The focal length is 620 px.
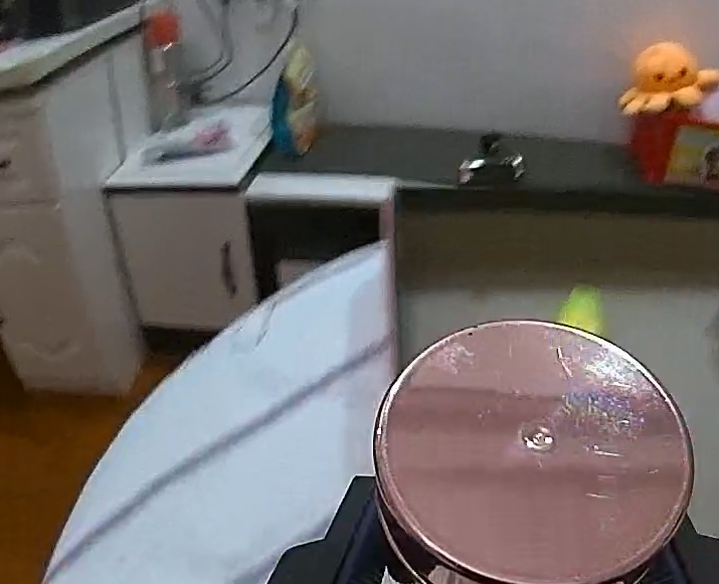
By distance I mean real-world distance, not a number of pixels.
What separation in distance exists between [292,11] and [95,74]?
0.46 meters

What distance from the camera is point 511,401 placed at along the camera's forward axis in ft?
0.31

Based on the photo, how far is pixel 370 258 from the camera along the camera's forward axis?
383 mm

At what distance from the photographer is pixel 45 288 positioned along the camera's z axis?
113.2 centimetres

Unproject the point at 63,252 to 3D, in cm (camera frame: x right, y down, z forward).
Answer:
(-56.4, -7.9, 107.7)

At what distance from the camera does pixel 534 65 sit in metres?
1.28

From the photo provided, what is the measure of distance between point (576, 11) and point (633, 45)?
0.497ft

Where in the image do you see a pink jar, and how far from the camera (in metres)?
(533,463), 0.084 metres

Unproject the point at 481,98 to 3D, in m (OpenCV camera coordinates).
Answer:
(0.261, -0.443, 1.342)

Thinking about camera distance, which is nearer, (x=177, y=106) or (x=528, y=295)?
(x=528, y=295)

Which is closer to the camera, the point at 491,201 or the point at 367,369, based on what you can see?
the point at 367,369

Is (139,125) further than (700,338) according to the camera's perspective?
Yes

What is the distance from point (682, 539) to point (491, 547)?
0.03 metres

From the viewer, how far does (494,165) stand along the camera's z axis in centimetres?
114.6

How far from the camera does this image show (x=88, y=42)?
3.335 feet

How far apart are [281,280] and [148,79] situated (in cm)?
54.5

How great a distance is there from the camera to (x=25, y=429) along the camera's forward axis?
3.983 feet

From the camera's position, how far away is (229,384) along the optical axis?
0.29m
